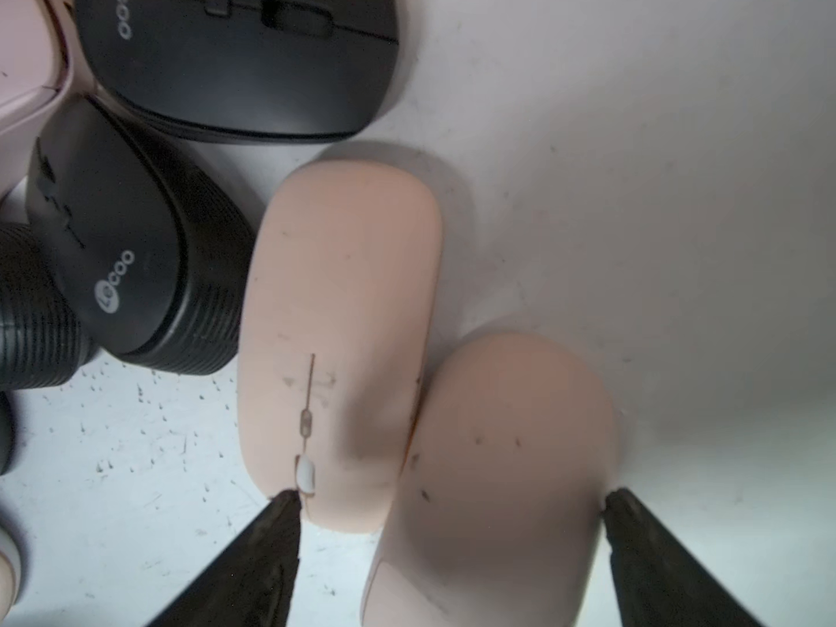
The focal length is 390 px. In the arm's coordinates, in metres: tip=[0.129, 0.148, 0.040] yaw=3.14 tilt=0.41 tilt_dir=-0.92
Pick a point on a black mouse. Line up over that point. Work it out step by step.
Black mouse: pixel (240, 43)
Where the gripper would land: (481, 441)
Error right in the image ≈ -0.059 m
Error up in the image ≈ 0.107 m
Image right, in the arm's axes = (cos(yaw), sin(yaw)) = (cos(3.14), sin(3.14)) = (-1.000, 0.002)
Image up, in the arm's axes = (-sin(yaw), cos(yaw)) = (-0.002, -1.000)
Move = error right × image right + error up × image up = -0.059 × (-1.000, 0.002) + 0.107 × (-0.002, -1.000) = (0.059, -0.107) m
New position = tip + move = (0.129, 0.148) + (0.059, -0.107) = (0.188, 0.041) m
Distance to move = √(0.059² + (-0.107)²) = 0.122 m
Lined up to begin with (within 0.02 m)? 0.122 ≥ 0.02, so no
